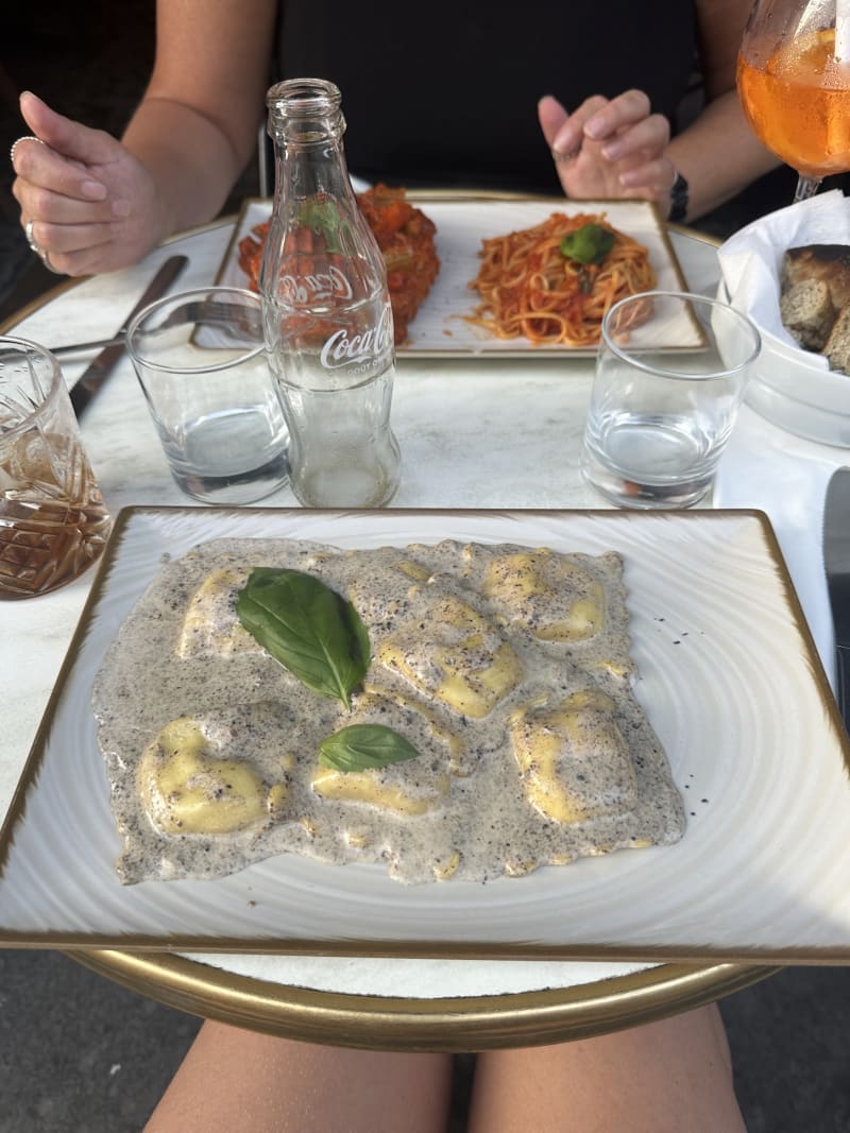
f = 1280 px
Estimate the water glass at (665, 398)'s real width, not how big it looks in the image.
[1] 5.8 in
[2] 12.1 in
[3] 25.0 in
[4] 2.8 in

4

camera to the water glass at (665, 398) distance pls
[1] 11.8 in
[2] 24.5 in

2

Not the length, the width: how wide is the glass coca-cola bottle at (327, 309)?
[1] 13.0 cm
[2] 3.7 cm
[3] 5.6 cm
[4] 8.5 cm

3

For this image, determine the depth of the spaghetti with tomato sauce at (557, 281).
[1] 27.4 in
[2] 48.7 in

1

